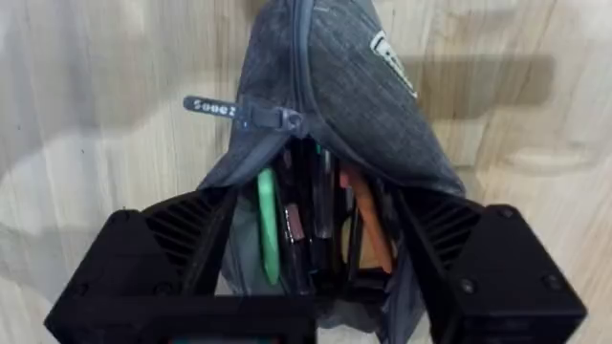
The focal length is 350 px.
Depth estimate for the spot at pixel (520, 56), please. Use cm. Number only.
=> 20.9
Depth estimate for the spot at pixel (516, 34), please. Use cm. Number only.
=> 20.5
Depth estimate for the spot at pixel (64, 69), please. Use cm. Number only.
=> 25.6
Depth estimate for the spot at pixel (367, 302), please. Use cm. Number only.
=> 25.3
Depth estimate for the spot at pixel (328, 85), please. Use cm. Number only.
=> 19.3
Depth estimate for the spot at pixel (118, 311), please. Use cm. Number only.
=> 10.2
